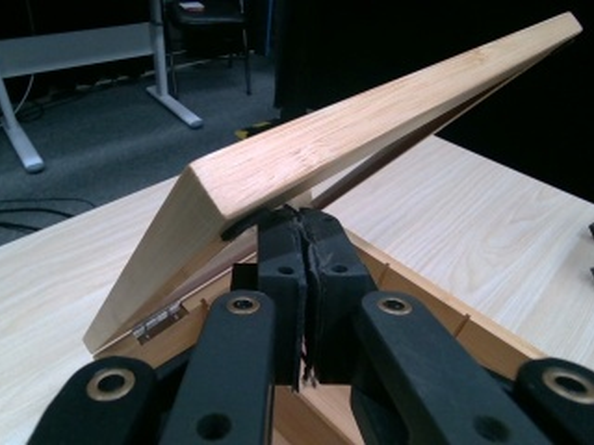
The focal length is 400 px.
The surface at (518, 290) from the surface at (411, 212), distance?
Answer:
15.1 centimetres.
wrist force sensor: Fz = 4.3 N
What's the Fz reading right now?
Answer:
4.3 N
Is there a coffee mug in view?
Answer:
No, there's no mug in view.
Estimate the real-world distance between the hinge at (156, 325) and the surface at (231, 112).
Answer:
201.2 centimetres.
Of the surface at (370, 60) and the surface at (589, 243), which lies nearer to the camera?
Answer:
The surface at (589, 243).
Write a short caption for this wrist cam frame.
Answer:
A black gripper reaches under the raised lid of a wooden box on a light wood-grain table.
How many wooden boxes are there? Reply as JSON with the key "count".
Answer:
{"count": 1}
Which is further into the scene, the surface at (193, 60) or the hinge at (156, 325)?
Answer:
The surface at (193, 60).
